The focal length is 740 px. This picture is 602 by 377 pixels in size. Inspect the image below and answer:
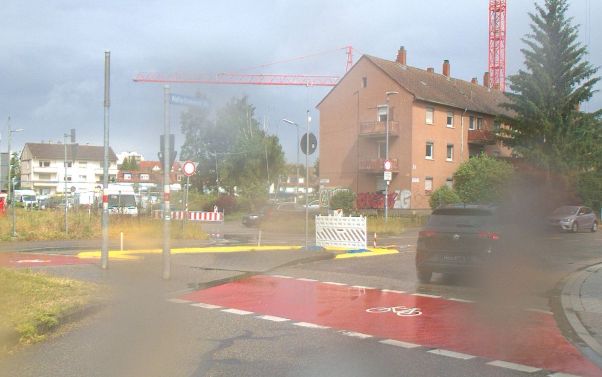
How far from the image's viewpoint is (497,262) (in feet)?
44.9

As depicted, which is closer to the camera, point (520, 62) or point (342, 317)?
point (342, 317)

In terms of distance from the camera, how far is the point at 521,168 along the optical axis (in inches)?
2487

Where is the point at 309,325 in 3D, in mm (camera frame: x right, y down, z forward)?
(103, 1665, 9372)

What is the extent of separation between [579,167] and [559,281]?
1919 inches

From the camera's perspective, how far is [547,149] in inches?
2440

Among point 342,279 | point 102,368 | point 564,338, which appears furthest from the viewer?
point 342,279

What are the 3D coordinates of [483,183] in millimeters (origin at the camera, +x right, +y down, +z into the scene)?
(14320, -362, 58372)

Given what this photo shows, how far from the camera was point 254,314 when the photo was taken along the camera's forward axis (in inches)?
390

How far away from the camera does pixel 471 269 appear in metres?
13.8

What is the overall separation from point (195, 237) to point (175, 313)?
2004cm

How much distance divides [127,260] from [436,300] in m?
9.21

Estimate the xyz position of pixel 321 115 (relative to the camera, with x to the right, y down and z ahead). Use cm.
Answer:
(174, -602, 6434)

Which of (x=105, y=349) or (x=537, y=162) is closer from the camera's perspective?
(x=105, y=349)

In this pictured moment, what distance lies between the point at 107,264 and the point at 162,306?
5.94 metres

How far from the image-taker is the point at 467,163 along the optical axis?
197 ft

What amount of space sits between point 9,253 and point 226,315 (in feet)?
45.7

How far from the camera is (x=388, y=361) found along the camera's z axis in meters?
7.27

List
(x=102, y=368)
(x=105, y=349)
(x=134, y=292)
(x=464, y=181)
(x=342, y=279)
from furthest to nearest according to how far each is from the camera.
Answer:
1. (x=464, y=181)
2. (x=342, y=279)
3. (x=134, y=292)
4. (x=105, y=349)
5. (x=102, y=368)

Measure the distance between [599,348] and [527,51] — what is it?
58225mm

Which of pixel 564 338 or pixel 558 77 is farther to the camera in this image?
pixel 558 77

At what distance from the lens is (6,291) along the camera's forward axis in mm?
10641

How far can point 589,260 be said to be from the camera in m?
21.5
